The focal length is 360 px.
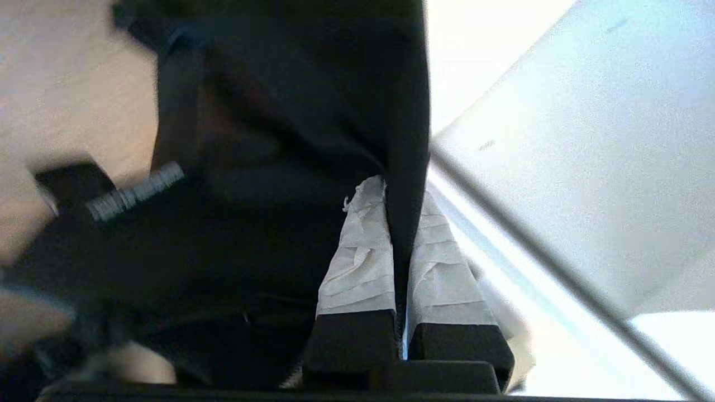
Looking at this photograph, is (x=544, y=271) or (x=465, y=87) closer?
(x=544, y=271)

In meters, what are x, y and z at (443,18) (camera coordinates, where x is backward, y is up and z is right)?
(-0.584, 0.305, 0.137)

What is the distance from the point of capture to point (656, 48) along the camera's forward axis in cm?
64.2

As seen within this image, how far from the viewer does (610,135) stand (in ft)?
2.044

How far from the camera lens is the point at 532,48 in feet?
2.416

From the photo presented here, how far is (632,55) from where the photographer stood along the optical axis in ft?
2.147

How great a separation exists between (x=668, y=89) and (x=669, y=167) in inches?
5.77

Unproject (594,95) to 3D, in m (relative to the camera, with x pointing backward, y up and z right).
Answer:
(-0.657, 0.203, 0.431)

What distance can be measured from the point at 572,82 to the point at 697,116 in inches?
7.75

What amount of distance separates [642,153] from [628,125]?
0.056 meters

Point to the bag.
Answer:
(290,168)

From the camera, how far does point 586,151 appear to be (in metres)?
0.629

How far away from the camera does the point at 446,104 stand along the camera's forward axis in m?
0.761

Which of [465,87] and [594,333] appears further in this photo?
[465,87]

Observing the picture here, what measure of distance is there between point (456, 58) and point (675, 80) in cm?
36.9

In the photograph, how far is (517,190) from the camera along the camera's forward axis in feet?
2.133

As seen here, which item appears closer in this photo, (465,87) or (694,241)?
(694,241)

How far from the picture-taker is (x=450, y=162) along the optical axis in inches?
28.58
